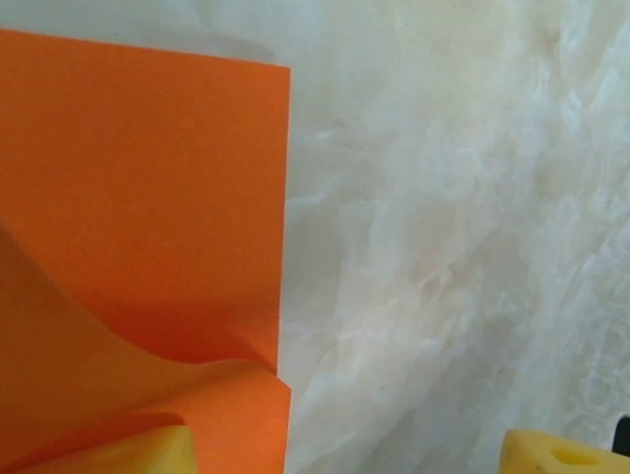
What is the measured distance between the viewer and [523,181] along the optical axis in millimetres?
178

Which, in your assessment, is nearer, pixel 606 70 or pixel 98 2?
pixel 98 2

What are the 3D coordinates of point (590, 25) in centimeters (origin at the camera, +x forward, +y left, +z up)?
(19.1, -9.8, 7.5)

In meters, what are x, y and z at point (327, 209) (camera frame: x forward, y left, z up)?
(0.114, -0.003, 0.006)

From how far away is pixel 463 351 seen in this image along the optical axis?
0.568ft

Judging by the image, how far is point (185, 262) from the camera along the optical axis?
3.57 inches

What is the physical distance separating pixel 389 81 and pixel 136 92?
6.0 cm

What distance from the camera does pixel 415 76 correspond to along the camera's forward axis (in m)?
0.126

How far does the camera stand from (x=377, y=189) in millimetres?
125

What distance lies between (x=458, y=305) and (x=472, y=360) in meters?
0.027

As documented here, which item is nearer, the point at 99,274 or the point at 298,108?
the point at 99,274

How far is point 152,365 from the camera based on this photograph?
0.292ft

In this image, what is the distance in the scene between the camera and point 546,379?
9.36 inches

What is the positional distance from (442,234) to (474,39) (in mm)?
51

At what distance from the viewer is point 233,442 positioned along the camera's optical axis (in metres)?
0.106

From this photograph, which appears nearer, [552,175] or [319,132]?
[319,132]

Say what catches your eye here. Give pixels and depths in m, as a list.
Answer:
- orange paper [104, 193]: 0.079 m

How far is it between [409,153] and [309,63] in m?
0.038
